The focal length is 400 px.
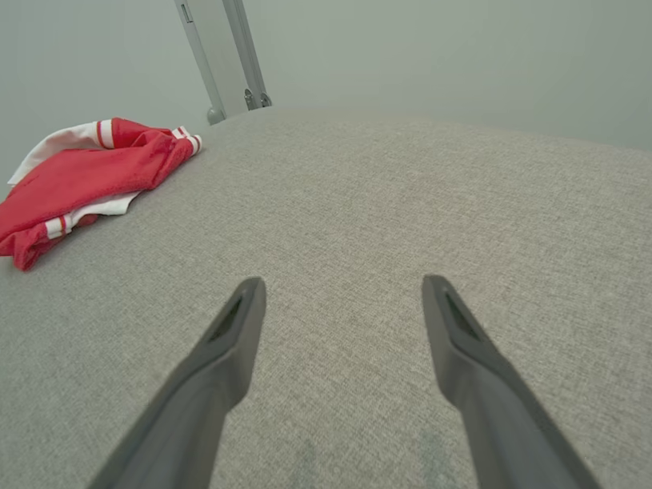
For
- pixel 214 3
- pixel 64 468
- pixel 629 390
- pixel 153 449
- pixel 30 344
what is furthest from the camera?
pixel 214 3

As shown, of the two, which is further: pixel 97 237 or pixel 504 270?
pixel 97 237

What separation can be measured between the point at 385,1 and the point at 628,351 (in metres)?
0.680

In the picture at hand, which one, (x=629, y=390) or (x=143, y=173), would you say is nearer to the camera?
(x=629, y=390)

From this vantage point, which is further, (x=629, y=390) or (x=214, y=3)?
(x=214, y=3)

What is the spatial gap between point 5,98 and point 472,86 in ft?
2.539

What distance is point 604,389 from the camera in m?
0.147

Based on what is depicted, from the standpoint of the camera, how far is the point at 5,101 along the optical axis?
25.69 inches

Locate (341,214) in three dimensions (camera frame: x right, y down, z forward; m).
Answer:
(0.011, -0.020, 0.273)

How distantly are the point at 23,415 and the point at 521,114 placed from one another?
691 mm

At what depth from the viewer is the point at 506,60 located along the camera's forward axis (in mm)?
588

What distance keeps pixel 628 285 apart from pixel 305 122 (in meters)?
0.353

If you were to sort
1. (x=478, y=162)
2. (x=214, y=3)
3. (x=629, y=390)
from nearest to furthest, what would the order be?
(x=629, y=390) < (x=478, y=162) < (x=214, y=3)

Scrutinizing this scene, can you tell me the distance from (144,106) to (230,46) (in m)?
0.280

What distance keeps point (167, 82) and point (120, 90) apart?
0.353 feet

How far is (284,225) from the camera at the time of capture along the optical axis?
0.911 ft

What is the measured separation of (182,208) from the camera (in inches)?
13.02

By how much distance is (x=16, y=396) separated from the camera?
0.720 feet

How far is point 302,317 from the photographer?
20.9 centimetres

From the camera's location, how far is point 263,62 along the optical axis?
3.173 feet

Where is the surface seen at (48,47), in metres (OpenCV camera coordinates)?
(-0.478, -0.340, 0.677)

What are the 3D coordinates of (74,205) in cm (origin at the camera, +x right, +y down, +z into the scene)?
(-21.0, -3.3, 32.9)

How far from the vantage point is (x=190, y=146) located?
16.37 inches
